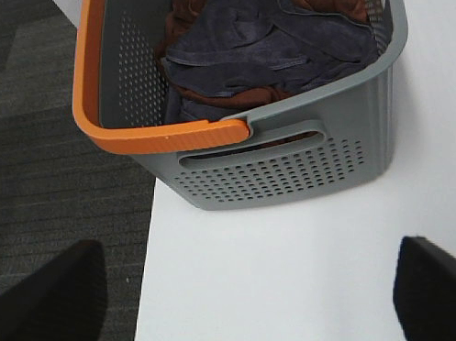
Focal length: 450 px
How far are the tips of the gripper jaws from the grey perforated basket near 279,163? Answer in cm. Answer: 26.8
